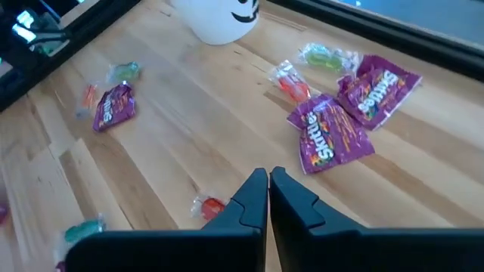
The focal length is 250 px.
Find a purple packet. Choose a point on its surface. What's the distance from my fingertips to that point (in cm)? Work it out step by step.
Where the fingertips would meet: at (268, 178), depth ≈ 10.9 cm
Purple packet: at (335, 143), depth ≈ 25.2 cm
Forward = object depth - fingertip depth = 25.2 - 10.9 = 14.3 cm
Right of the fingertips ≈ 8.2 cm
Down from the fingertips ≈ -1.1 cm
Distance = √(forward² + right² + down²) = √(14.3² + 8.2² + (-1.1)²) = 16.5 cm
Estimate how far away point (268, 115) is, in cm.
29.9
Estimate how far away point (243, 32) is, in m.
0.371
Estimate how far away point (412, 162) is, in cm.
22.9
